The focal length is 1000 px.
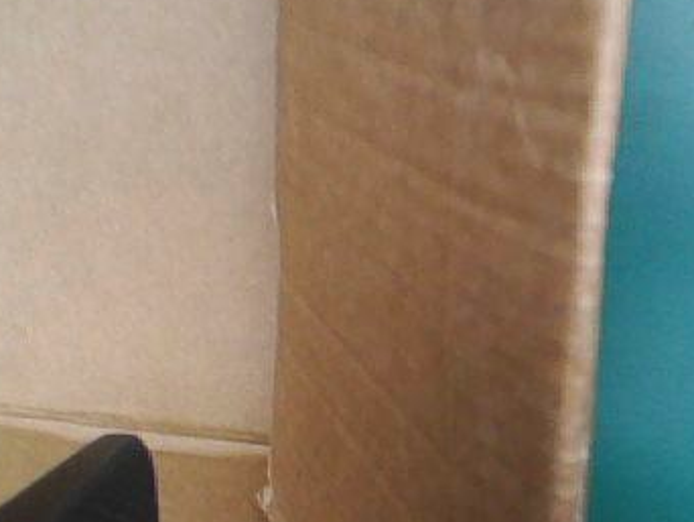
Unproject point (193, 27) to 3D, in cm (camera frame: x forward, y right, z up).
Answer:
(21.2, -3.1, 4.8)

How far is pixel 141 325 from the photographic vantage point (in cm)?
23.1

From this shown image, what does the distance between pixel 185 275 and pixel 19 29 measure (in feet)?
0.204

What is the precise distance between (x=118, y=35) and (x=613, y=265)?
0.374ft

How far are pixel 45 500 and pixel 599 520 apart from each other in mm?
146

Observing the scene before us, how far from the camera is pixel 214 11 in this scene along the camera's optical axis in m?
0.210

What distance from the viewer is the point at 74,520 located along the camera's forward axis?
0.333 feet

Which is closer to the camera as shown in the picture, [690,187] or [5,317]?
[690,187]

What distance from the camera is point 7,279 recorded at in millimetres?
237

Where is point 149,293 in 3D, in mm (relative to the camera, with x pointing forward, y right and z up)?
(229, -43, -7)

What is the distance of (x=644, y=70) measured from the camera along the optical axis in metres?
0.192

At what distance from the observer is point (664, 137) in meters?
0.194

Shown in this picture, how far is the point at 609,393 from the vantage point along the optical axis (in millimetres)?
210

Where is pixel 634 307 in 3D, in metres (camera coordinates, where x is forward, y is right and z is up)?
(0.204, 0.060, -0.010)

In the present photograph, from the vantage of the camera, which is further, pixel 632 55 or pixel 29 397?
pixel 29 397

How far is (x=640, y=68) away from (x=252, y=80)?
0.079 metres

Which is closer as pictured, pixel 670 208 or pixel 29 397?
pixel 670 208

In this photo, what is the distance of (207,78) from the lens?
8.41 inches

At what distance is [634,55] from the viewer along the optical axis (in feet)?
0.630

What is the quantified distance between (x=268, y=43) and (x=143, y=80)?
0.097 feet

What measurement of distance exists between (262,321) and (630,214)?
0.082 meters
